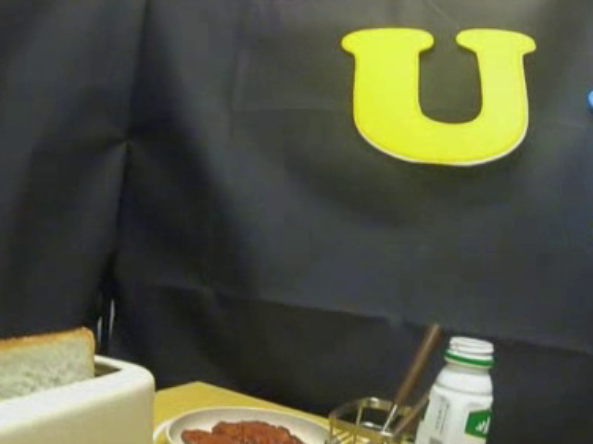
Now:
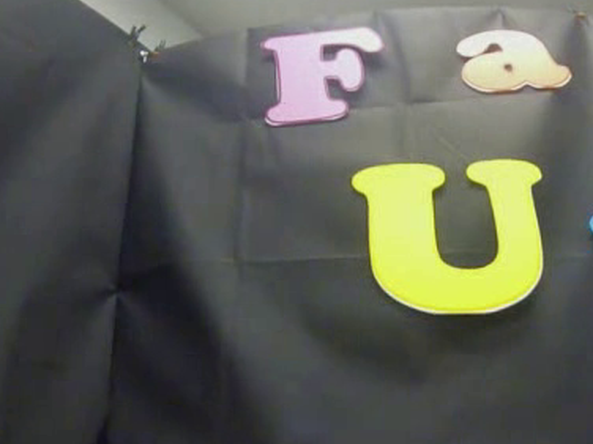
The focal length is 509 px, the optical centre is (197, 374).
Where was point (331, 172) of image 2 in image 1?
[325, 35]
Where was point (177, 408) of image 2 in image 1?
[174, 243]
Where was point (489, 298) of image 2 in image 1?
[468, 151]
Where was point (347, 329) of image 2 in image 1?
[330, 174]
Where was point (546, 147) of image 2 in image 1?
[546, 25]
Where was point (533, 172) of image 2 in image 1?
[527, 43]
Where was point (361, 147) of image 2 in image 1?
[356, 14]
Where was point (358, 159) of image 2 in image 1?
[351, 24]
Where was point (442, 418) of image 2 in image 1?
[411, 262]
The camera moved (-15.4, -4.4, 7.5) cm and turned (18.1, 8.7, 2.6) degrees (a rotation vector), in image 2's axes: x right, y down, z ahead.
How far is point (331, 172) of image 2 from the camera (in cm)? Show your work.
Match in image 1: (325, 35)
Lens distortion: too large to triangulate
Depth by eye ≈ 81.0 cm
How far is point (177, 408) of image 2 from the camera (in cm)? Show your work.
Match in image 1: (174, 243)
Lens distortion: too large to triangulate
Depth by eye ≈ 85.2 cm
